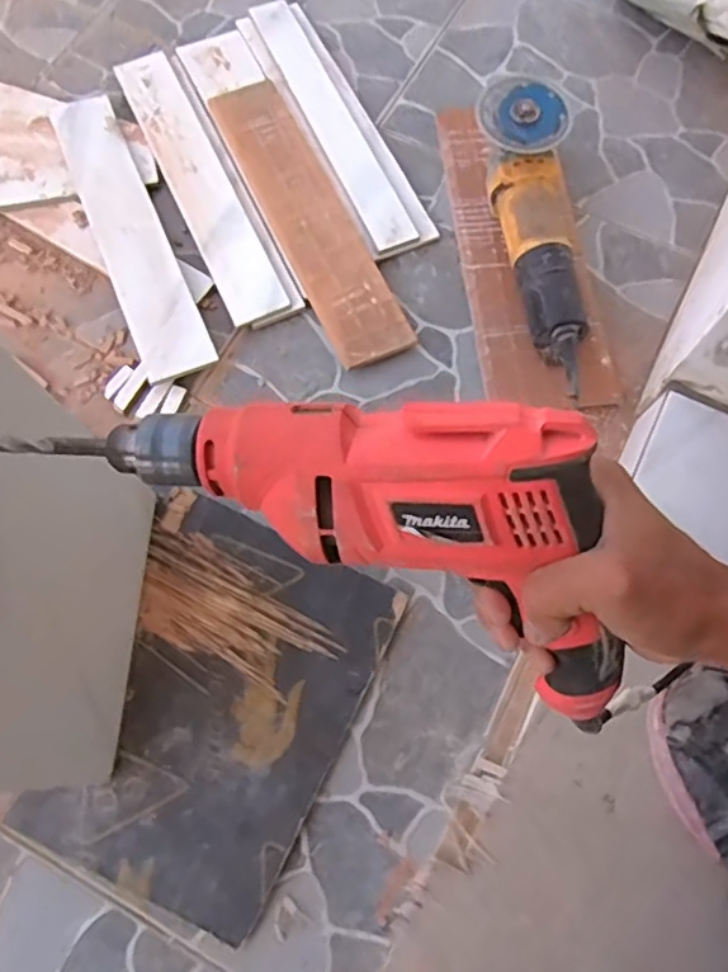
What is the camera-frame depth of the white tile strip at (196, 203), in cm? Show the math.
Opposite edges: (137, 59), (267, 320)
Physical size across the view ≈ 32.3 cm
Apparent size = √((267 - 137)² + (320 - 59)²) = 292 px
Focal length ≈ 710 px
Depth = focal length · physical size / apparent size = 710 · 32.3 / 292 = 78.5 cm
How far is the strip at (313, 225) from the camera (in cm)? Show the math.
Opposite edges: (239, 89), (384, 359)
Physical size across the view ≈ 33.1 cm
Apparent size = √((384 - 239)² + (359 - 89)²) = 306 px
Depth = focal length · physical size / apparent size = 710 · 33.1 / 306 = 76.8 cm
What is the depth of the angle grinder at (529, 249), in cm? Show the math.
Opposite edges: (535, 81), (575, 400)
Physical size across the view ≈ 32.3 cm
Apparent size = √((575 - 535)² + (400 - 81)²) = 321 px
Depth = focal length · physical size / apparent size = 710 · 32.3 / 321 = 71.4 cm
